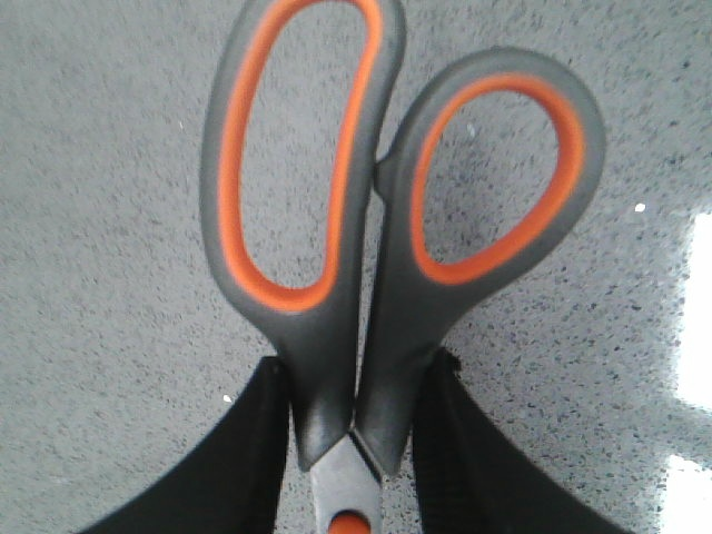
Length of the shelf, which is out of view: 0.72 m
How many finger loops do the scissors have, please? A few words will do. Two finger loops
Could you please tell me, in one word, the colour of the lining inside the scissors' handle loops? Orange
Seen from the camera, which is farther off, pixel (230, 385) or pixel (567, 147)? It would be pixel (230, 385).
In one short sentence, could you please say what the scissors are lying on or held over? The scissors are over a grey speckled surface.
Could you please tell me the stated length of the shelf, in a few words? 0.72 m
Need the closer of pixel (682, 89) and pixel (229, 25) to the camera. Should be pixel (682, 89).
Estimate the camera's range to the scissors at (335, 279). Use centimetres. I'd estimate 10.8 cm.
